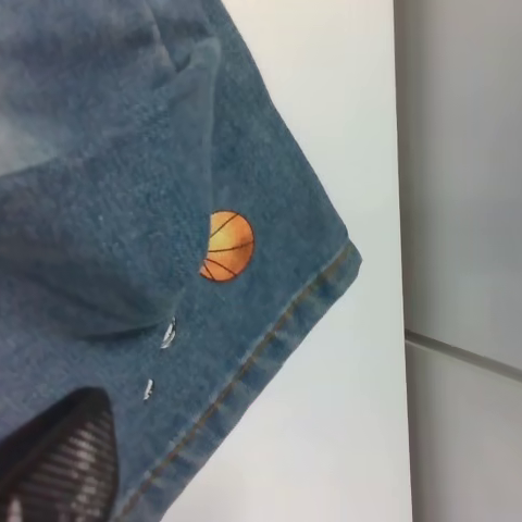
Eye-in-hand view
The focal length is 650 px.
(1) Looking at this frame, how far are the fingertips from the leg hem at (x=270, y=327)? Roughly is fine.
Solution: 14cm, roughly.
